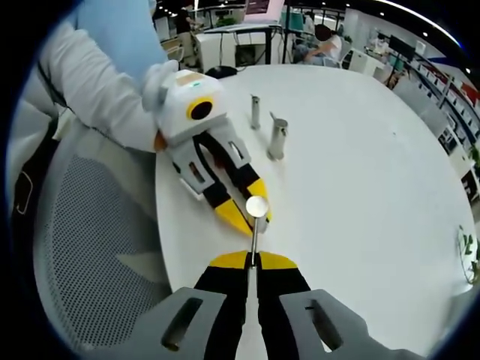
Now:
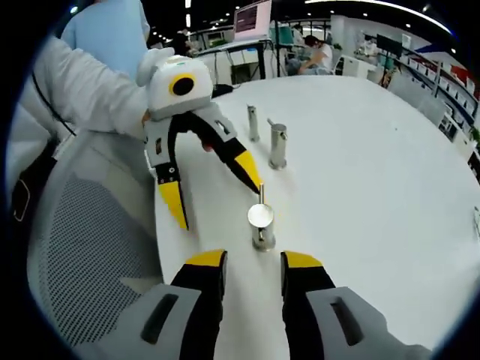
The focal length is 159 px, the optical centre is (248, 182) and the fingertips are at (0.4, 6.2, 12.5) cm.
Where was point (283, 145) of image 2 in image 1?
[282, 139]
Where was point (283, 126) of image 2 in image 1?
[284, 122]
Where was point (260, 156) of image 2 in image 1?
[259, 145]
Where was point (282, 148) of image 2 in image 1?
[281, 142]
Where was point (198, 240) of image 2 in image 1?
[198, 219]
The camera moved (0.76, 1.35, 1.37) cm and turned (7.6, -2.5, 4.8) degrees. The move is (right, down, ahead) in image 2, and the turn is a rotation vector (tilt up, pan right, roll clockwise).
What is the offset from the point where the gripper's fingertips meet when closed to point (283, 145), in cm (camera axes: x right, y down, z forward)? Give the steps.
In image 1: (282, 139)
Lens distortion: small
Corrected for the turn = (282, 139) rotated by (-7.6, 2.5, -4.8) degrees = (285, 158)
Parallax in y = 158 − 145 = 13 px
Pixels from centre = 158 − 182 = -24 px
Depth = (focal length × move down − pixels from centre × move ahead) / parallax = (159 × 1.35 − (-24) × 1.37) / 13 = (214.65 − (-32.88)) / 13 = 247.53 / 13 = 19.0 cm
Right of the camera ≈ 4.4 cm
Down from the camera ≈ -4.7 cm
From the fingertips = (right, down, depth) − fingertips = (4.4, -4.7, 19.0) − (0.4, 6.2, 12.5) = (4.0, -10.9, 6.5) cm
Would the fingertips close on that exact spot? no
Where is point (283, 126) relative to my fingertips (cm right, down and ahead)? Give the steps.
In image 1: (284, 122)
Lens distortion: too large to triangulate
Depth by eye ≈ 18.5 cm
Right of the camera ≈ 4.3 cm
Down from the camera ≈ -7.0 cm
From the fingertips = (right, down, depth) − fingertips = (4.3, -7.0, 18.5) − (0.4, 6.2, 12.5) = (3.9, -13.2, 6.0) cm
Would the fingertips close on that exact spot? no
